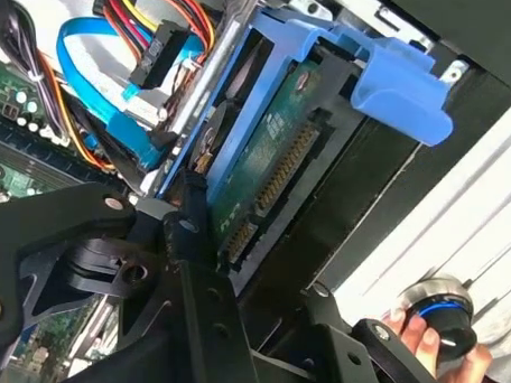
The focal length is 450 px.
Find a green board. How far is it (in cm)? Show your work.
Location: (282, 120)
Endpoints: (220, 242), (310, 61)
Size in the image = √((310 − 220)² + (242 − 61)²) = 202 px
Real size ≈ 5.1 cm
Depth = focal length × real size ÷ size in the image = 450 × 5.1 ÷ 202 = 11.4 cm
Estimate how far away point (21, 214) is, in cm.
8.9
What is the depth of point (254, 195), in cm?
11.4
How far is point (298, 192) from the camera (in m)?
0.107
